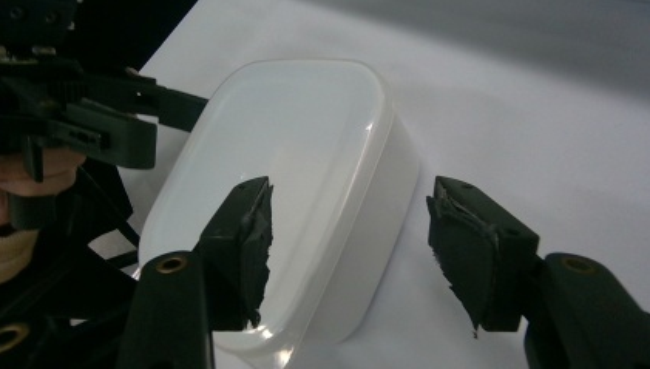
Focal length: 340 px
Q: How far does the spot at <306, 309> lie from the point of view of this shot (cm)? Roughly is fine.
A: Maybe 11 cm.
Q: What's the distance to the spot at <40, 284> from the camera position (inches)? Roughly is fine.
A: Looks like 13 in.
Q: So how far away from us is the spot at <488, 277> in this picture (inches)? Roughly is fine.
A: About 3 in.
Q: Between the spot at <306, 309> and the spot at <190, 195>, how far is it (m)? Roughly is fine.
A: Approximately 0.09 m.
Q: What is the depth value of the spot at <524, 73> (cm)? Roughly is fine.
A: The depth is 17 cm.
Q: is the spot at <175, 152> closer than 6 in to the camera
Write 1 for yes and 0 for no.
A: 0
